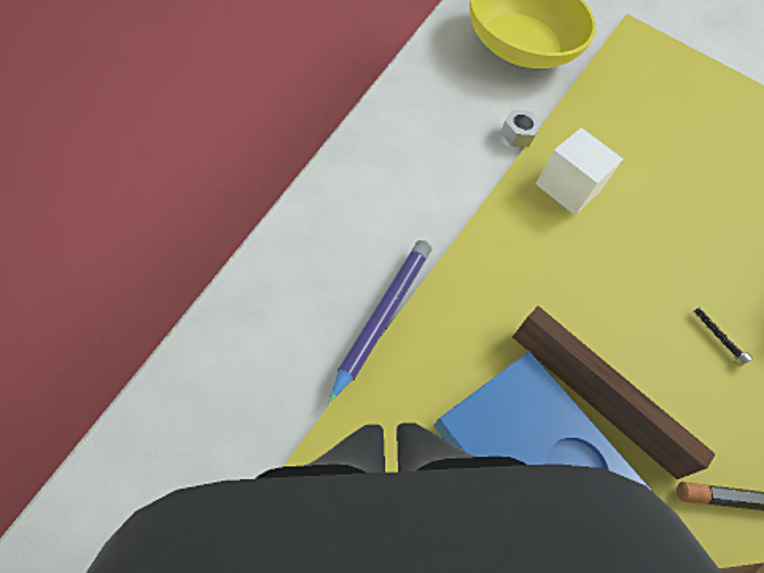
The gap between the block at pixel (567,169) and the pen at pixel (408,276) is 3.2 inches.
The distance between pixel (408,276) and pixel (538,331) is 2.6 inches.
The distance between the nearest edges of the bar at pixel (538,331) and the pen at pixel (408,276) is 2.1 inches.
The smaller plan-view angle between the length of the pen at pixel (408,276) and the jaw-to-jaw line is 60 degrees.
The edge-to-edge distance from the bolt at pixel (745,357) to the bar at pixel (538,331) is 2.5 inches.
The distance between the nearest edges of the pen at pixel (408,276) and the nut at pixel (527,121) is 3.7 inches.
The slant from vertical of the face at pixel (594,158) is 90 degrees.
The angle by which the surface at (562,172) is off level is 90 degrees.
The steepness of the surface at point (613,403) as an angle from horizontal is 90 degrees.
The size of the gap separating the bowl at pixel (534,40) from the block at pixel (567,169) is 2.4 inches.
